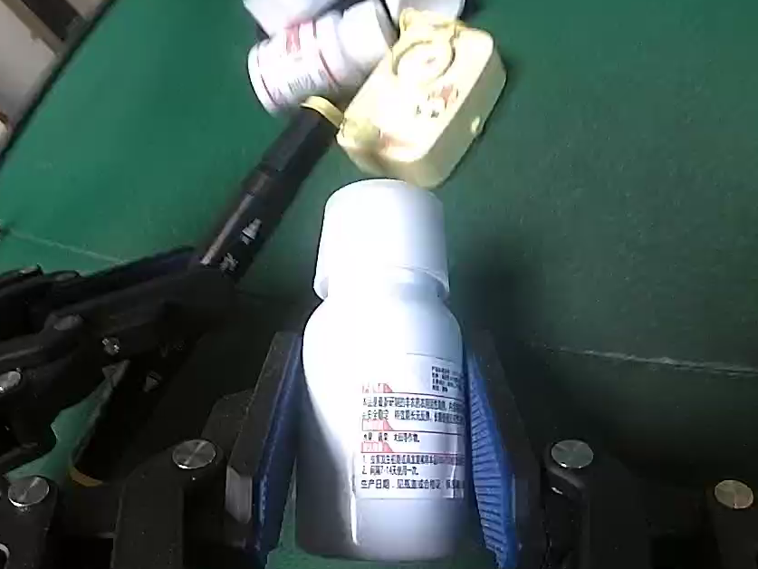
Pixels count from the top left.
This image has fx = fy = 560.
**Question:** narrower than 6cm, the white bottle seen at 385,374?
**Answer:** yes

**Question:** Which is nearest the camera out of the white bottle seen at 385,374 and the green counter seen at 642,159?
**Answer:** white bottle

